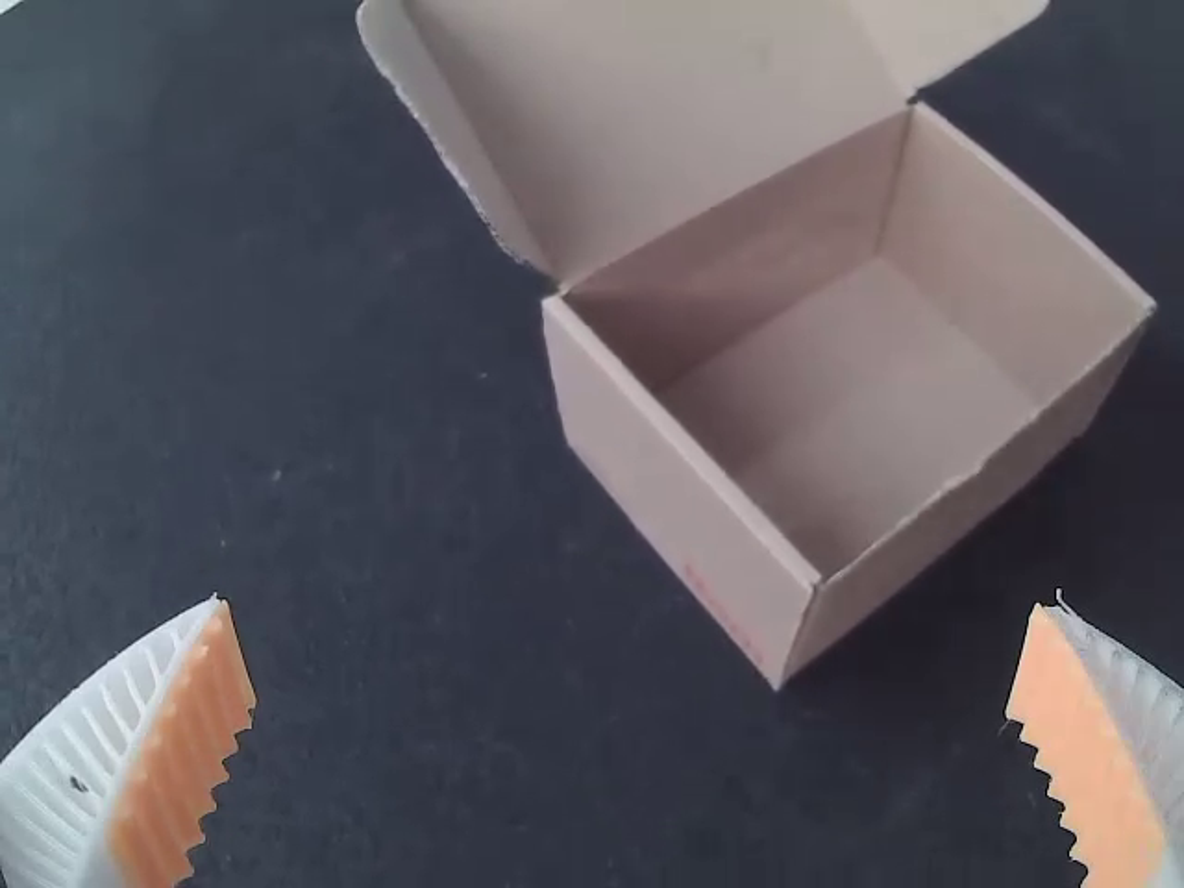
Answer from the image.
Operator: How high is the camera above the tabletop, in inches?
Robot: The camera is 13.3 inches above the tabletop.
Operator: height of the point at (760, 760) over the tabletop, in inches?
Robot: The point at (760, 760) is 0.0 inches above the tabletop.
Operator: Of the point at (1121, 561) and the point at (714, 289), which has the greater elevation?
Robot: The one that's higher is the point at (714, 289).
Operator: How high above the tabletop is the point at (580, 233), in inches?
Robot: Relative to the tabletop, the height of the point at (580, 233) is 3.9 inches.
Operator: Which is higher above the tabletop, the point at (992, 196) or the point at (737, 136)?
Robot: Of the point at (992, 196) and the point at (737, 136), the point at (737, 136) is higher.
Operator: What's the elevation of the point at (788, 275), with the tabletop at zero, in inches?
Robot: Relative to the tabletop, the height of the point at (788, 275) is 1.0 inches.
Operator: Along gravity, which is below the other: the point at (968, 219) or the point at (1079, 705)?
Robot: Of the point at (968, 219) and the point at (1079, 705), the point at (968, 219) is lower.
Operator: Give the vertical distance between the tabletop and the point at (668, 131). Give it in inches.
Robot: The point at (668, 131) is 4.3 inches above the tabletop.
